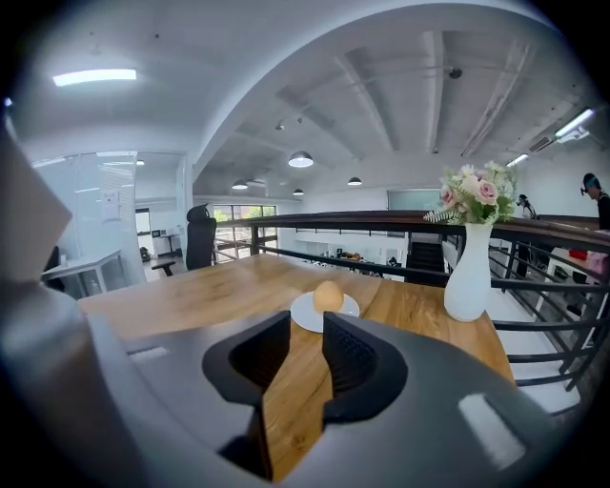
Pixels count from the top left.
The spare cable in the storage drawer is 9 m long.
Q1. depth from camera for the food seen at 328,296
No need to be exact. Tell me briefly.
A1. About 0.3 m from the camera.

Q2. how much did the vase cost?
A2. I can't tell its price from a photo.

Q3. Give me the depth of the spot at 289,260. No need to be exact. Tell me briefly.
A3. Estimated at 0.7 m.

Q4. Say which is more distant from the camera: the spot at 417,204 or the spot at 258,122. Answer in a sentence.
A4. It would be the spot at 417,204.

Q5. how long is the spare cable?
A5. 9 m

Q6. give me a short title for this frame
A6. Gripper at a wooden table

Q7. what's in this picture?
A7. A gripper's open jaws face an egg-like object on a white plate on a wooden table, with a white vase of flowers to the right and a railing and large open room behind.

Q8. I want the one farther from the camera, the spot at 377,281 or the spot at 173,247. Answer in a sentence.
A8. The spot at 173,247 is further away.

